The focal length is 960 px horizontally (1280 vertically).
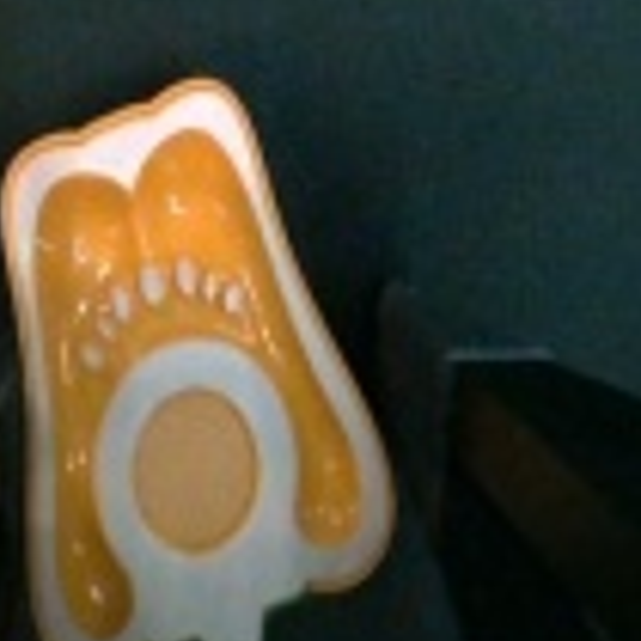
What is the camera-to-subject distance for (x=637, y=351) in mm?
163

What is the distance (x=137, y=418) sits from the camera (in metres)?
0.126

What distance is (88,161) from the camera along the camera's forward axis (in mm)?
127

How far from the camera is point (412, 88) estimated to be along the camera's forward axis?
146 millimetres

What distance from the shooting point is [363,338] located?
15.5cm

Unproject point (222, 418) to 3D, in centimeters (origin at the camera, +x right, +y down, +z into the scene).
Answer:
(-1.3, 1.0, 12.8)

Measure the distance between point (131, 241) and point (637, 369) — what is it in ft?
0.279

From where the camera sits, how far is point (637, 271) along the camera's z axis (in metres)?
0.160

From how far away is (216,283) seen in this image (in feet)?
0.423

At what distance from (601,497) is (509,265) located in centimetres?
6.6

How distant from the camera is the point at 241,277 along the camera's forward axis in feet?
0.425

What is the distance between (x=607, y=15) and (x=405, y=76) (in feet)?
0.100

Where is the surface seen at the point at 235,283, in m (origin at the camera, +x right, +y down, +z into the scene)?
(-0.012, -0.004, 0.129)

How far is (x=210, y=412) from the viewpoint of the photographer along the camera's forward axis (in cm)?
12.8

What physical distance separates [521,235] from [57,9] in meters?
0.075

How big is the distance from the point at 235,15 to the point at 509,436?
0.061 m

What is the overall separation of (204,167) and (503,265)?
5.2cm

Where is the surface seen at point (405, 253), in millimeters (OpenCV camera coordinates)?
(13, -8, 152)
